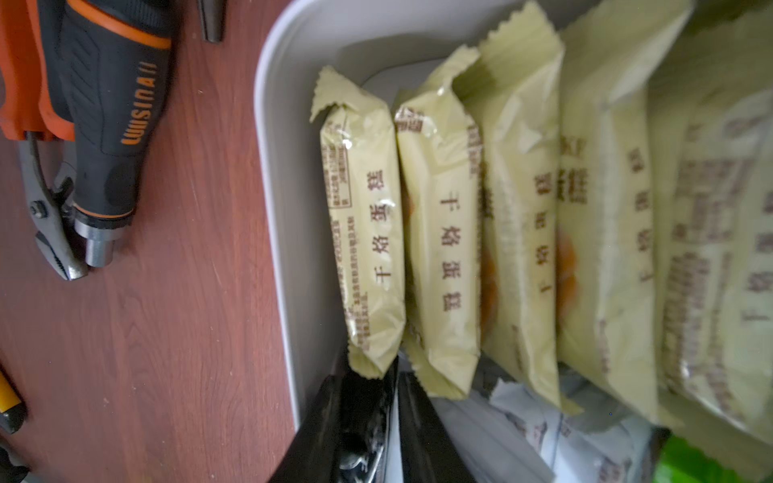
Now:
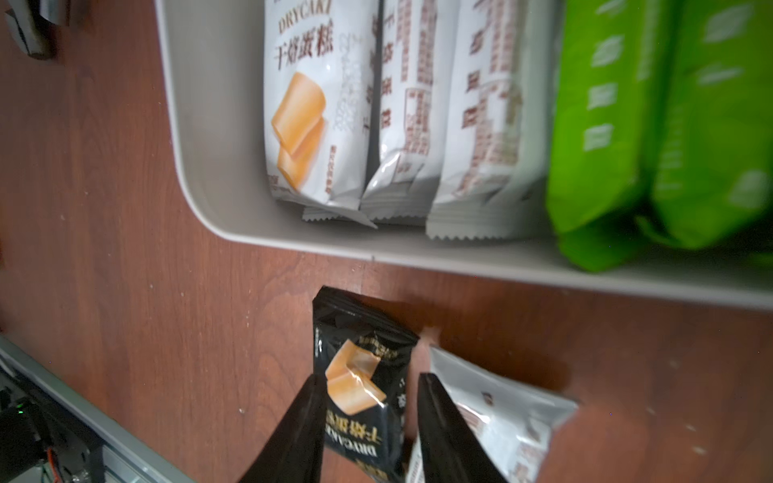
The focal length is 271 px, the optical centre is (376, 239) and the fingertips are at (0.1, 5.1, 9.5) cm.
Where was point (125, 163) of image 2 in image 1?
[179, 376]
